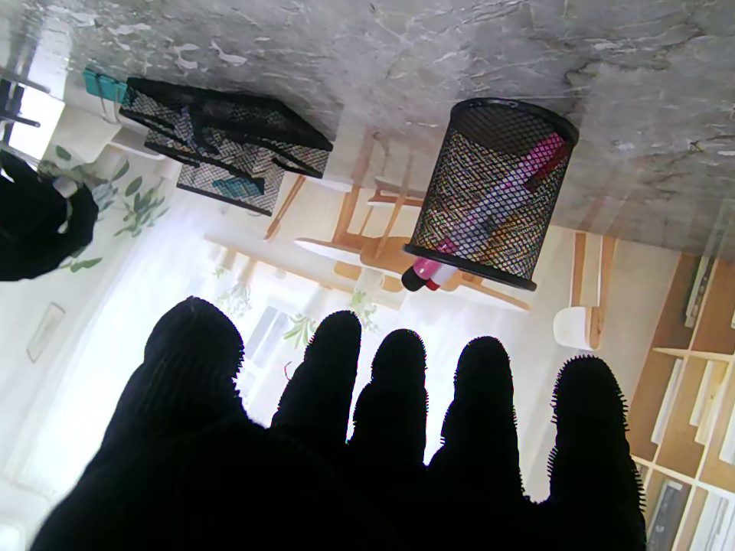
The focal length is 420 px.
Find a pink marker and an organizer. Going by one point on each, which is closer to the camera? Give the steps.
Pink marker: at (506, 191), depth ≈ 25.2 cm
Organizer: at (227, 141), depth ≈ 42.8 cm
Comparison: 25.2 < 42.8
Closer: pink marker
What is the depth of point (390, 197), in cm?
66.8
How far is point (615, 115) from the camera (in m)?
0.22
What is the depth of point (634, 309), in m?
0.46
